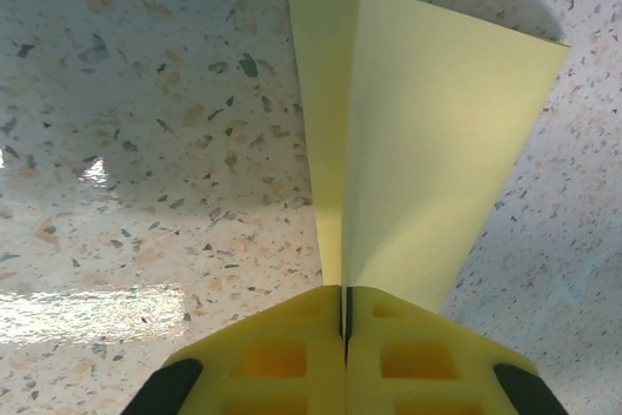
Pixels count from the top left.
How much up or down, in gripper terms, separates the jaws' aim from the folded pale-yellow paper at (435,142), in cm?
1.8 centimetres up
Tell me the sideways distance I'd have to cover to line up with the folded pale-yellow paper at (435,142). (Unit: cm)
2.3 centimetres right
How far ahead along the tool axis is the folded pale-yellow paper at (435,142) from the TCP, in cm?
4.0 centimetres
